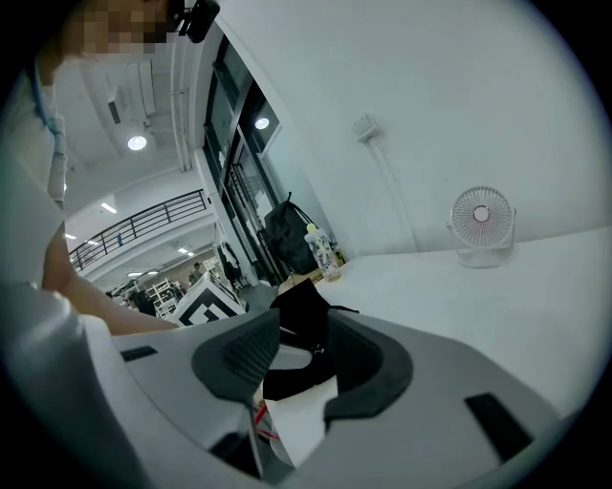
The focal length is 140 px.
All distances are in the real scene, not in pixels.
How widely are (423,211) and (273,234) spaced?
662 mm

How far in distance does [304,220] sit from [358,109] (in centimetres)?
61.0

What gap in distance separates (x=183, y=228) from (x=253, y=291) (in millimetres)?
3038

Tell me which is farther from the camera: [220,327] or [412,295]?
[412,295]

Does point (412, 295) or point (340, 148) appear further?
point (340, 148)

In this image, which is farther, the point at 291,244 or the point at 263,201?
the point at 263,201

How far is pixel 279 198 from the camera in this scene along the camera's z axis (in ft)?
5.59

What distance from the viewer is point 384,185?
494 mm

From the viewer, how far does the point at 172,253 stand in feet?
11.58

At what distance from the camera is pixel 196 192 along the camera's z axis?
4004 mm

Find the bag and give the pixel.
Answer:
(303, 298)

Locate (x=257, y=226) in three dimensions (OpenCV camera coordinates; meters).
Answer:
(-0.768, -0.215, 2.387)

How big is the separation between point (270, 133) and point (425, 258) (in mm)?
1876

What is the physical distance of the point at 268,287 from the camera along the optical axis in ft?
10.12

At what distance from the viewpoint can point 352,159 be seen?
0.54m

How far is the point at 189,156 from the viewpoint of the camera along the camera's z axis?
146.07 inches

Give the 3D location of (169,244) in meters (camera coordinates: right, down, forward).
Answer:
(-4.095, 0.172, 3.509)

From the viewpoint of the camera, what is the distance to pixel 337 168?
61.3cm
